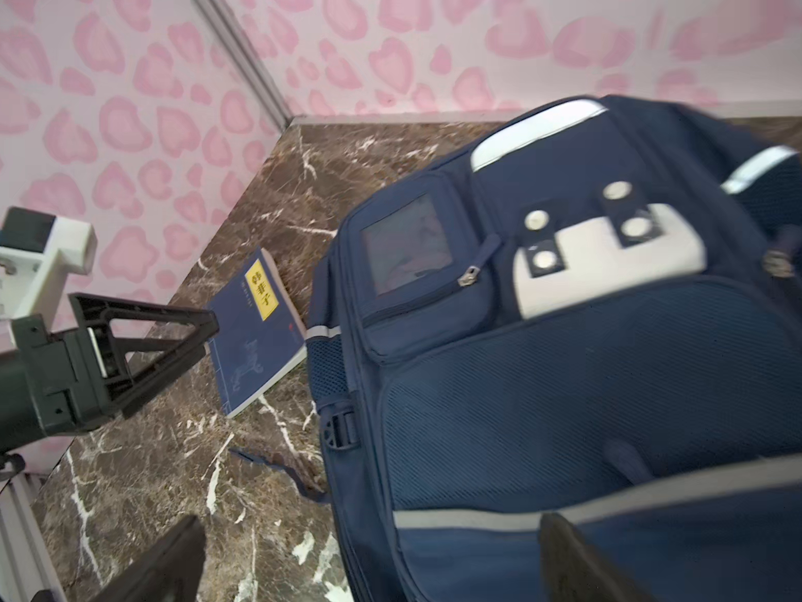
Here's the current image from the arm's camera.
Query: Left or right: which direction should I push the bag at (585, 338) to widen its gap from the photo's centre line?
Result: Right
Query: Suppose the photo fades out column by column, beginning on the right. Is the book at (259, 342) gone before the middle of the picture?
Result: No
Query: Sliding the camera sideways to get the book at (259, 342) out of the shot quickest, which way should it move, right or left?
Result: Right
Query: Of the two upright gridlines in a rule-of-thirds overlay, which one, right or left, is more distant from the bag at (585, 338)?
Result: Left
